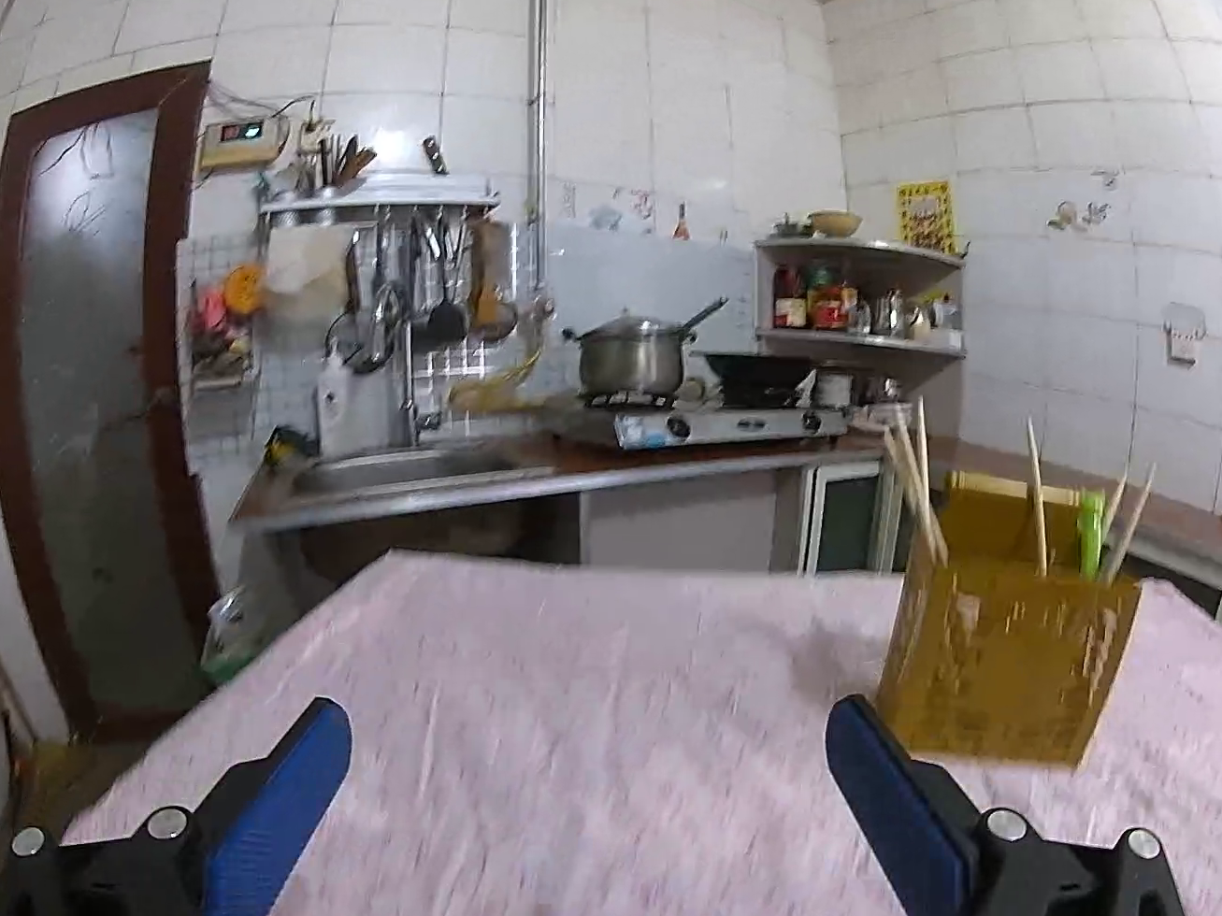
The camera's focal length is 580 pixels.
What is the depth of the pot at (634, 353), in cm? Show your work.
True size ≈ 17.7 cm
Edges: (645, 319), (658, 397)
Size in pixels = sqrt((658 - 645)^2 + (397 - 319)^2) = 79 px
Depth = focal length * true size / size in pixels = 580 * 17.7 / 79 = 129.9 cm
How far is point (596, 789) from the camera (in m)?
0.291
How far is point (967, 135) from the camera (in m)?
1.293
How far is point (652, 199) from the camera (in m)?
1.536
